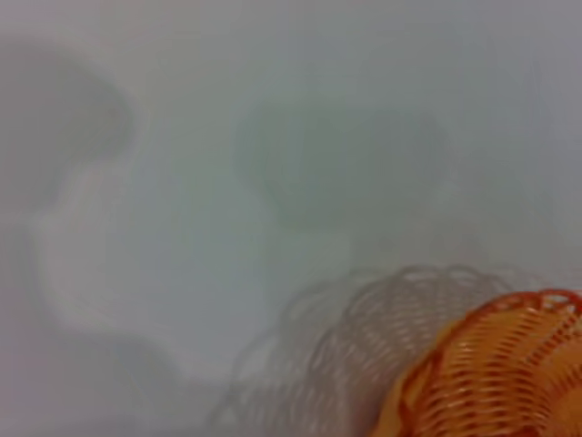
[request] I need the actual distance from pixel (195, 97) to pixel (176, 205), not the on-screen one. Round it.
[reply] The segment joining pixel (195, 97) and pixel (176, 205) has a length of 0.04 meters.
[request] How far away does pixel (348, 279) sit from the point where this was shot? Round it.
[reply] Pixel (348, 279) appears at a camera distance of 0.23 meters.
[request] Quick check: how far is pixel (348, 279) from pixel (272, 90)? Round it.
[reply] The real-world distance between pixel (348, 279) and pixel (272, 90) is approximately 0.08 meters.
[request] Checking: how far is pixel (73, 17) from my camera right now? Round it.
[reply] Looking through the camera, pixel (73, 17) is about 0.18 meters away.
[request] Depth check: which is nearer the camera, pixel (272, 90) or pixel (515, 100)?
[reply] Comparing pixel (272, 90) with pixel (515, 100), the nearer to the camera is pixel (272, 90).
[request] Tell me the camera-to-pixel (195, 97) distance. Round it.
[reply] The camera is separated from pixel (195, 97) by 0.20 meters.
